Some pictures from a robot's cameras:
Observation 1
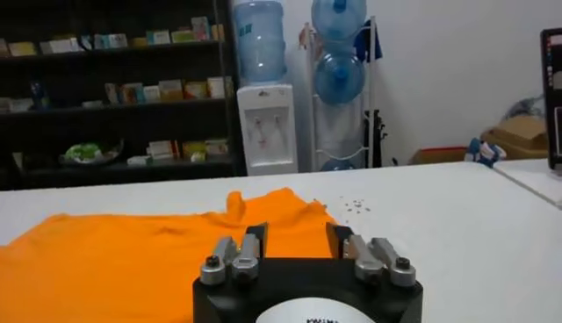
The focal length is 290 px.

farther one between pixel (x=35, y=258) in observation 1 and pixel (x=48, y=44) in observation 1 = Pixel (x=48, y=44) in observation 1.
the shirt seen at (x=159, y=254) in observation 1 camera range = 0.39 metres.
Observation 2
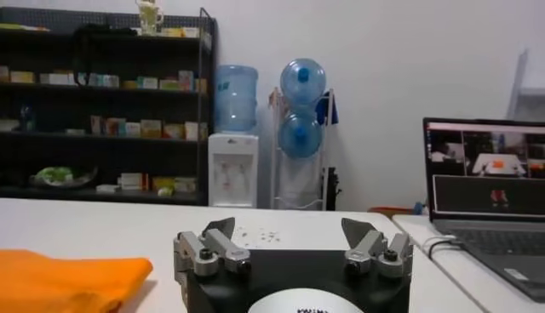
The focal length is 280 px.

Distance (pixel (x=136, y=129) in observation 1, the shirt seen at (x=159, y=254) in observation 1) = 1.83 metres.
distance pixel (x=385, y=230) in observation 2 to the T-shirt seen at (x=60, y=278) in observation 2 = 0.57 metres.
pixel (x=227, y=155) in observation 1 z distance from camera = 1.84 metres.
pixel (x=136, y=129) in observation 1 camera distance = 1.98 metres.
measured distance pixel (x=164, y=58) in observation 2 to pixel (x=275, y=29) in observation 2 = 0.80 metres.
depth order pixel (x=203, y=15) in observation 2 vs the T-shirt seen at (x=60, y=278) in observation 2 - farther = Pixel (x=203, y=15) in observation 2.
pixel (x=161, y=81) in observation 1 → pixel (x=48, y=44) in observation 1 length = 0.65 metres.
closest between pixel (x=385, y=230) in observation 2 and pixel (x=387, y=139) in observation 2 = Pixel (x=385, y=230) in observation 2.
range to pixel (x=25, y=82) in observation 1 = 1.89 metres.
